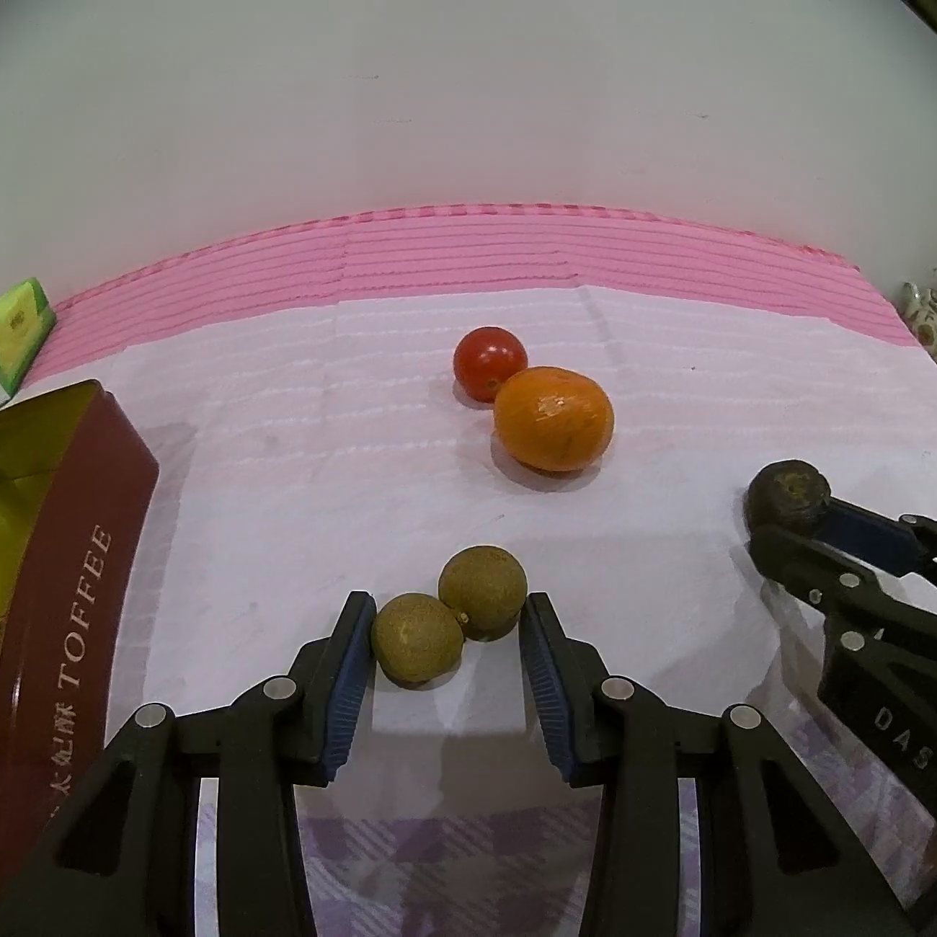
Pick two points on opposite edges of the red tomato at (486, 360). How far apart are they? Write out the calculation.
Physical span ≈ 3.1 cm
Endpoints: (460, 388), (512, 334)
Span in the image = √((512 − 460)² + (388 − 334)²) = 75 px
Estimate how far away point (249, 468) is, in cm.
16.7
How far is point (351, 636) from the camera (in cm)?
9.7
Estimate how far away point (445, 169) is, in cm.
30.4
